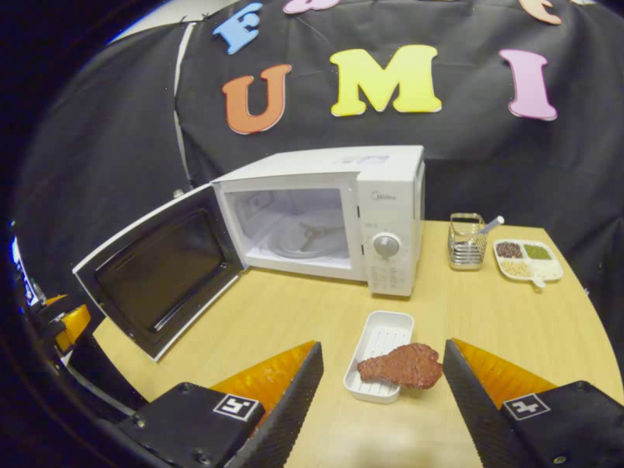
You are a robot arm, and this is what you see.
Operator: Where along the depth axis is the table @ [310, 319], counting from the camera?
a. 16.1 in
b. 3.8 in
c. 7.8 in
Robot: a
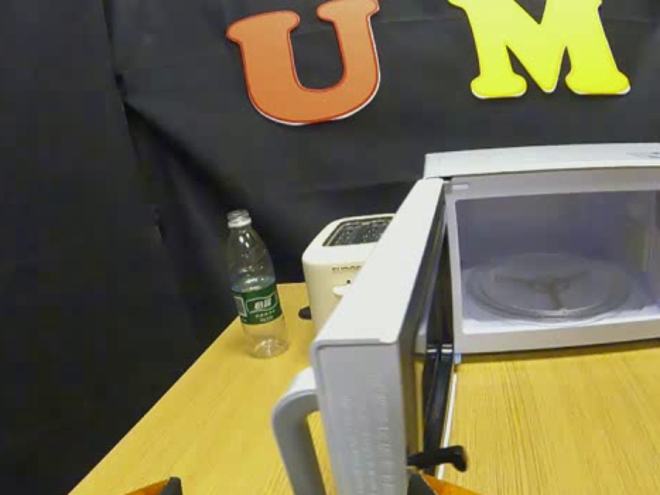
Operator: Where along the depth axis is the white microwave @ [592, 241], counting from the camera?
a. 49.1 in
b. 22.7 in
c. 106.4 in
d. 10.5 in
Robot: b
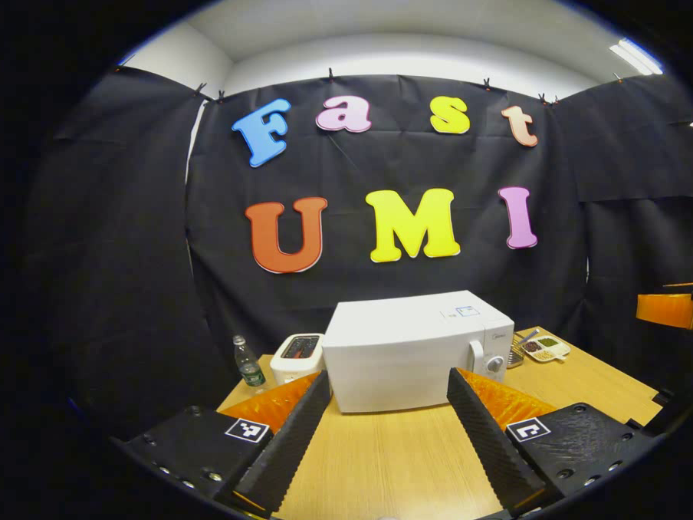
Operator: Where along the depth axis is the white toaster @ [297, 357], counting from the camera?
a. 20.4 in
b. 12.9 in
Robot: a
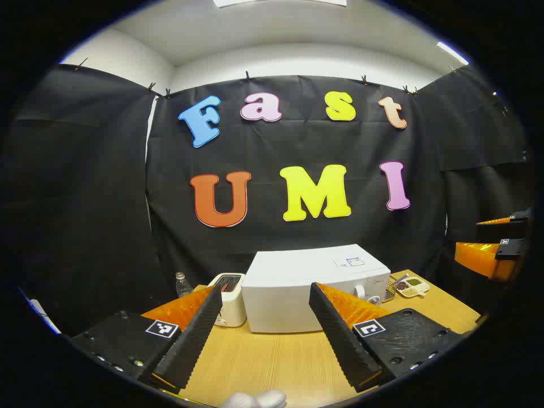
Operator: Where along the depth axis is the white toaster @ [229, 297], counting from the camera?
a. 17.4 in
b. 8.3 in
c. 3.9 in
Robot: a
